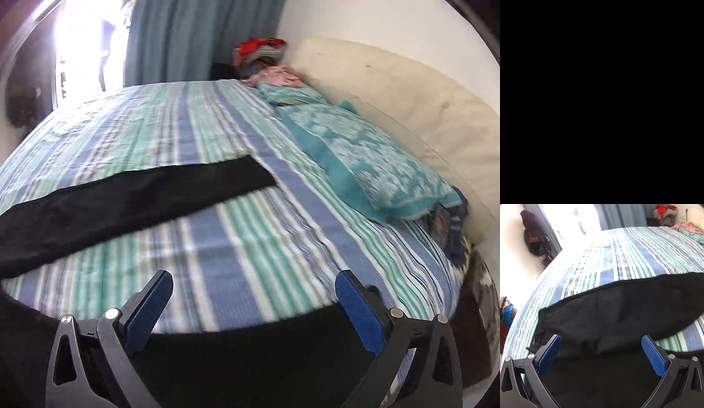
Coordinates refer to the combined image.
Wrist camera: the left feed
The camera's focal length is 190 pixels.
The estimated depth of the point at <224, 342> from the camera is 5.9 in.
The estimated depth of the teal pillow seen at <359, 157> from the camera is 15.3 in.
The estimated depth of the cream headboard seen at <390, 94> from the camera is 20.7 in.
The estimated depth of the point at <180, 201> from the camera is 11.8 in.
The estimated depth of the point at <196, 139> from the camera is 18.8 in.
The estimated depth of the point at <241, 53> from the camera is 54.1 in.
